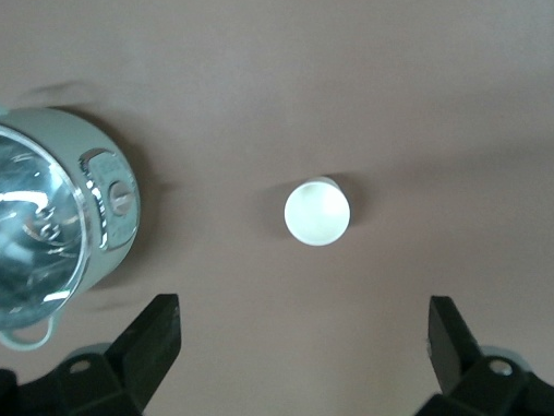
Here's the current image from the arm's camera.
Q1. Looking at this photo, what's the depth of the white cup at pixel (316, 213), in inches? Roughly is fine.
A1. The white cup at pixel (316, 213) lies at roughly 20 in from the camera.

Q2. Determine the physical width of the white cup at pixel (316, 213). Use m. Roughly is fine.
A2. The span of the white cup at pixel (316, 213) from edge to edge is 0.08 m.

